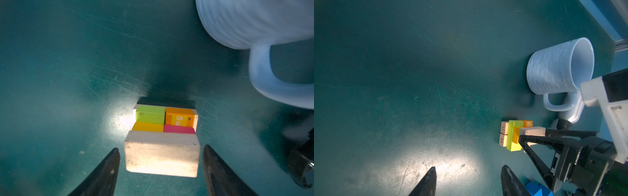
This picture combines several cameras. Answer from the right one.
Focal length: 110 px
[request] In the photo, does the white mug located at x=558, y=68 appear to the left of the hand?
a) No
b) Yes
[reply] a)
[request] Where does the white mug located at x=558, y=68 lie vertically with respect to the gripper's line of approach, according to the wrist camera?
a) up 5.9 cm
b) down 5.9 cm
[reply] a)
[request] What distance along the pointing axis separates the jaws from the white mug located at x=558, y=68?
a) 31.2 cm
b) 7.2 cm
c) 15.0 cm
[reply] c)
